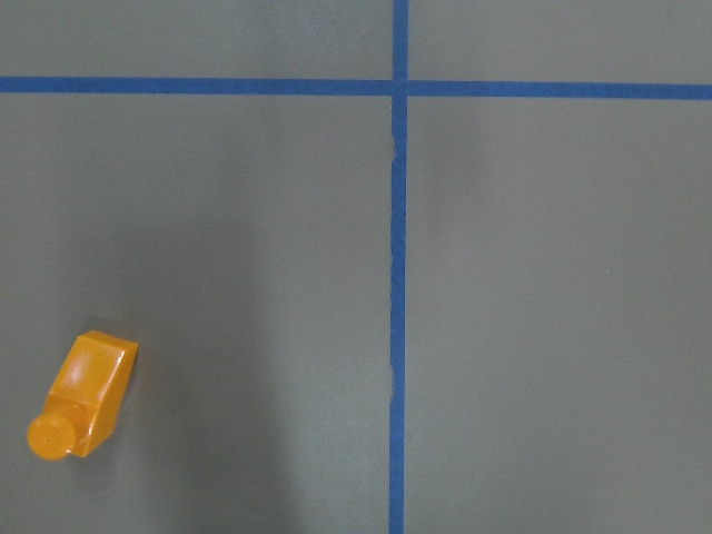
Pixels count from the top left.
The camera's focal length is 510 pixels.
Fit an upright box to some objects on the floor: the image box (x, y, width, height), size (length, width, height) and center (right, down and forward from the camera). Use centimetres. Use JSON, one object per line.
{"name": "orange plastic bottle", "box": [27, 330, 111, 131], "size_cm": [6.2, 3.5, 5.4], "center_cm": [-16.0, 7.4, 30.7]}

